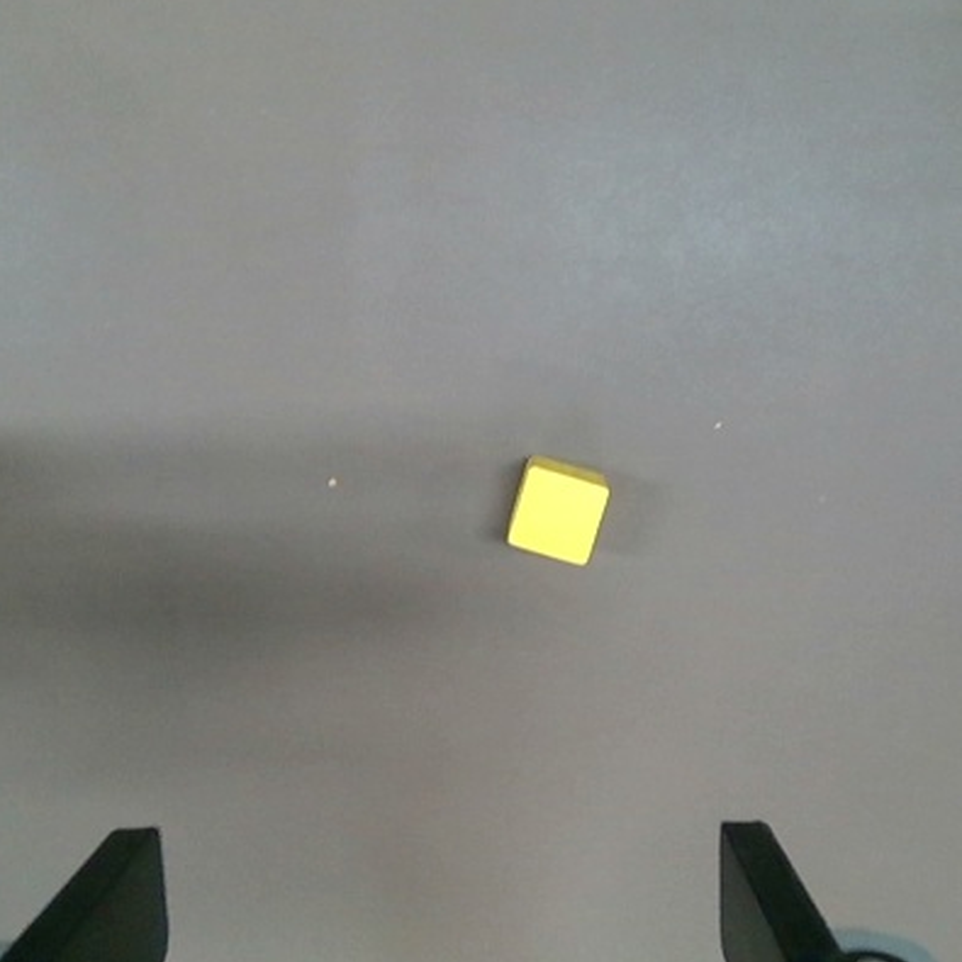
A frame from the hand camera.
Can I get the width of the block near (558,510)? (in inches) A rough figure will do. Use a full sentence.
The estimated width of the block near (558,510) is 2 in.
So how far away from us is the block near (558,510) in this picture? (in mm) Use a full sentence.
Measured from the camera, the block near (558,510) is 554 mm away.
